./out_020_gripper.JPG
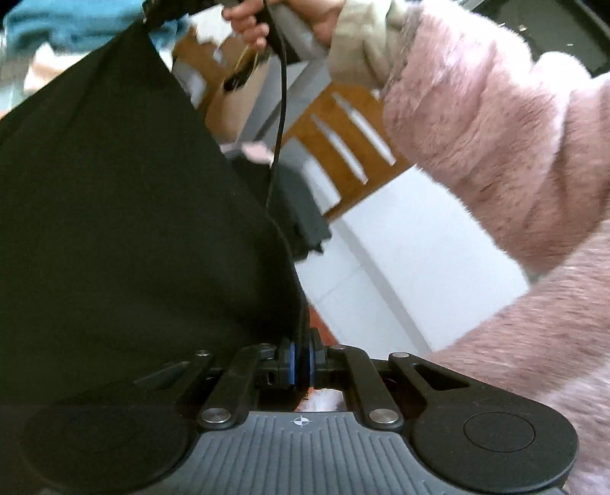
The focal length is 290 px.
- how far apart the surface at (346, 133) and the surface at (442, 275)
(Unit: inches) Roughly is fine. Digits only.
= 42
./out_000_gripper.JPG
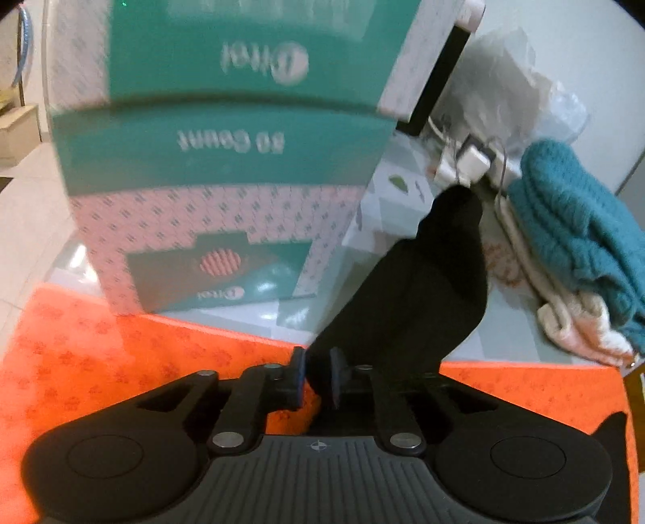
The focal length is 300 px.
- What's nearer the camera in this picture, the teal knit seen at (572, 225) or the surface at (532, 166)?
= teal knit seen at (572, 225)
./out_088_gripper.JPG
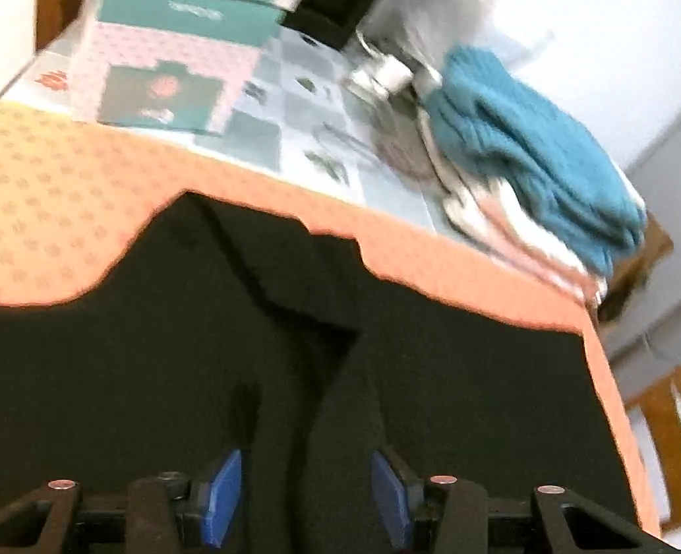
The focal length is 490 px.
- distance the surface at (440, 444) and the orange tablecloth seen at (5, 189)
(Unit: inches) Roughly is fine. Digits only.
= 15
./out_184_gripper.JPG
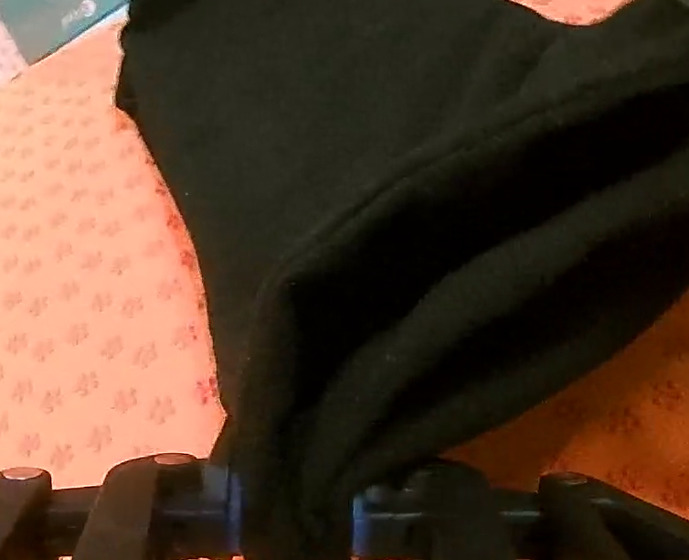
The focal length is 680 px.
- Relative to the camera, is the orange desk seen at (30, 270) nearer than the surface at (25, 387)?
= nope
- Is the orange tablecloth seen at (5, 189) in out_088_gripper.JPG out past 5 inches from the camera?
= yep
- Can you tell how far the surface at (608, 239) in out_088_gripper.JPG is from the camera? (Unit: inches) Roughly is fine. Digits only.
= 24
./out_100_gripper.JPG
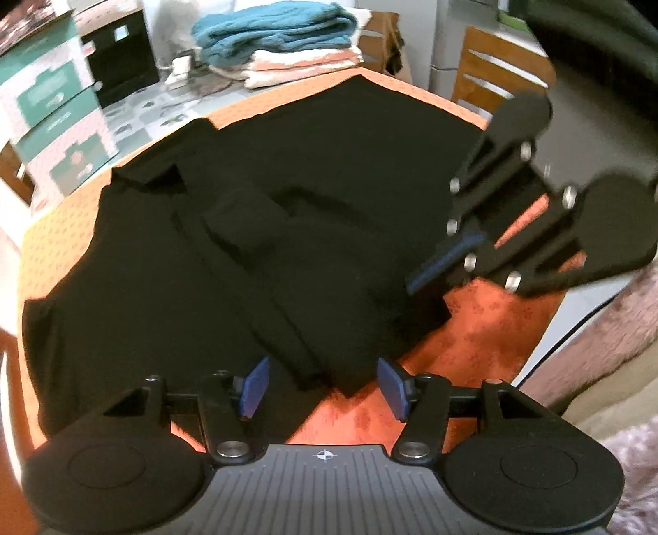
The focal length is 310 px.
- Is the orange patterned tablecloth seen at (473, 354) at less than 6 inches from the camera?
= nope
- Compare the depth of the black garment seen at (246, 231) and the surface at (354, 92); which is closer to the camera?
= black garment seen at (246, 231)
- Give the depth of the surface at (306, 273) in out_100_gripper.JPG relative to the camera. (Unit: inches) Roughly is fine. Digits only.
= 10
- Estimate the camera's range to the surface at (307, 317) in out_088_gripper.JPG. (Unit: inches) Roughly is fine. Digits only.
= 15
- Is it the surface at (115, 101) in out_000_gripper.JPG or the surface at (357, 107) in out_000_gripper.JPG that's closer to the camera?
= surface at (115, 101) in out_000_gripper.JPG
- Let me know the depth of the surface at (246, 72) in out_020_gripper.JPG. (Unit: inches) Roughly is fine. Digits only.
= 30
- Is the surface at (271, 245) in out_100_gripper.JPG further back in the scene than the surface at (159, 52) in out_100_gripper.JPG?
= nope
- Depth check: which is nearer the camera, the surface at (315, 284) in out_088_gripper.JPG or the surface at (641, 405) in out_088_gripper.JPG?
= surface at (315, 284) in out_088_gripper.JPG
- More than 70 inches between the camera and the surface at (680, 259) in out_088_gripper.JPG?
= nope
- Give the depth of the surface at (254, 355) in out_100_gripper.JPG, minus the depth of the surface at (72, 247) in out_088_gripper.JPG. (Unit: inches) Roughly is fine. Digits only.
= -4
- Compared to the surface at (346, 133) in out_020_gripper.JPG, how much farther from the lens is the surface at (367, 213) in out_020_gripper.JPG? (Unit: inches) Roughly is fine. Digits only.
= 31
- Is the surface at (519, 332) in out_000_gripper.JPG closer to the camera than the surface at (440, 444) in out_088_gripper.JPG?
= yep
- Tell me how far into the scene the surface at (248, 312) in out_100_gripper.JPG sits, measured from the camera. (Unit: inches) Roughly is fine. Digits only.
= 9
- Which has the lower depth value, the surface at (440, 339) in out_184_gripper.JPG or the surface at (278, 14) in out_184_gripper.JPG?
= surface at (440, 339) in out_184_gripper.JPG
